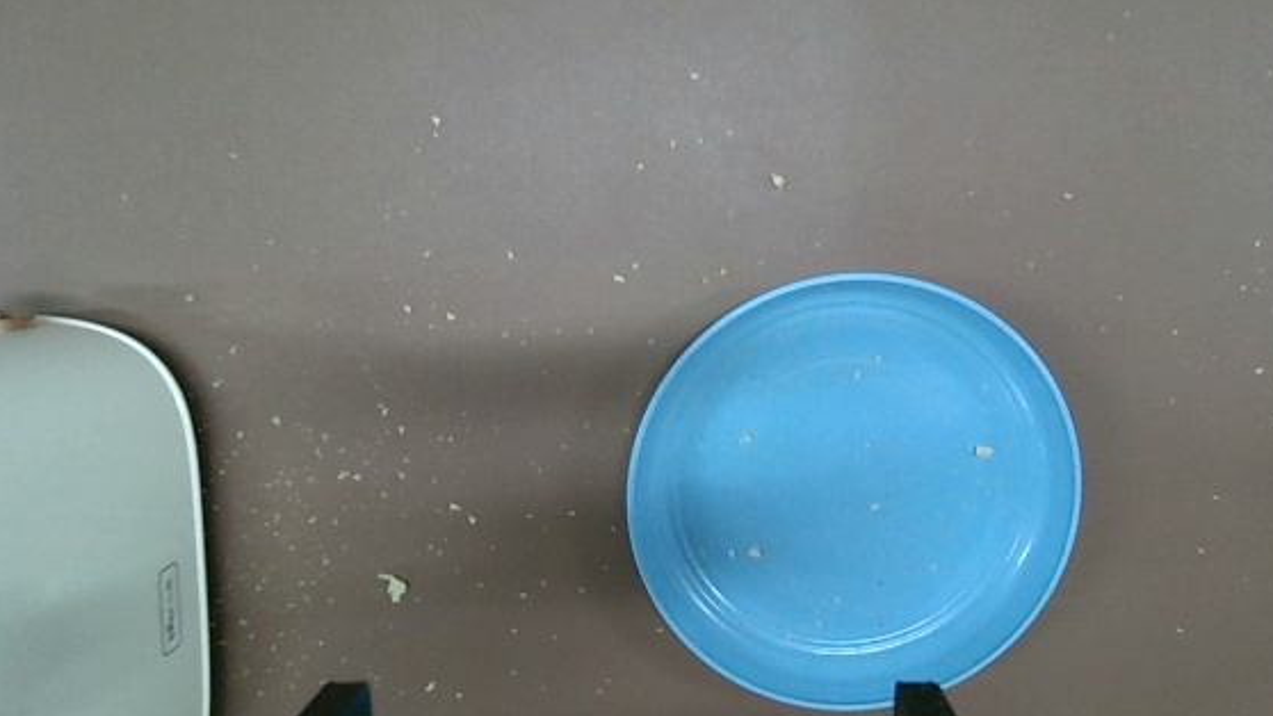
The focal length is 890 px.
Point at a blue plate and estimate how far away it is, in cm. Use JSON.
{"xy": [852, 489], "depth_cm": 40.4}
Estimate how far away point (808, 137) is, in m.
0.39
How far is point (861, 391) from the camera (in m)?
0.40
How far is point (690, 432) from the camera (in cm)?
39.3
